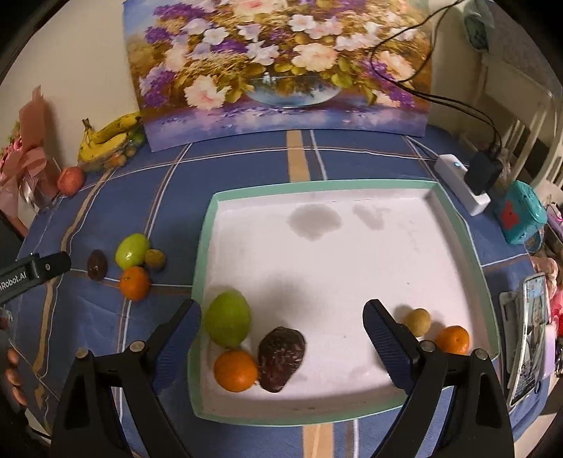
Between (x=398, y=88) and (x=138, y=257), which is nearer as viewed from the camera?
(x=138, y=257)

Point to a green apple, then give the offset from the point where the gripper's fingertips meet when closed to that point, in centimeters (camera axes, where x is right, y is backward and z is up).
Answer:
(227, 322), offset (-4.2, -2.5, -2.5)

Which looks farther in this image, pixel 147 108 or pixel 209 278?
pixel 147 108

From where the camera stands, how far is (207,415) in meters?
0.120

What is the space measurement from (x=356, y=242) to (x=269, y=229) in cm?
9.5

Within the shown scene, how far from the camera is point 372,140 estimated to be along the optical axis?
0.336 m

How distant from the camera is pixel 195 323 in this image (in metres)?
0.096

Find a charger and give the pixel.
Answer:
(484, 172)

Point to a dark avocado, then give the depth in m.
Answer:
[281,358], 0.141 m

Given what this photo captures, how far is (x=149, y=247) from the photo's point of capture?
225 mm

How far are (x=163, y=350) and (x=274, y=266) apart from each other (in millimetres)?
153

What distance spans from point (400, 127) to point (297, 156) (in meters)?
0.239

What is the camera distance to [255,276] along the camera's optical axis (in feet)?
0.685

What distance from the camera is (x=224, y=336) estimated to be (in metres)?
0.150

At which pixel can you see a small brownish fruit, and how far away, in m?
(417, 321), 0.150 m

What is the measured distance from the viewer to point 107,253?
23.9 centimetres

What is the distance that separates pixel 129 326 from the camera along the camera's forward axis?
184 mm

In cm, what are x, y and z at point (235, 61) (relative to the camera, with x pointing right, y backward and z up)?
(-7.6, -26.6, 30.6)

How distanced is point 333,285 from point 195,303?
0.442 feet

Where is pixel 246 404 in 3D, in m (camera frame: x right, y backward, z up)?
(-0.029, -0.143, -0.138)
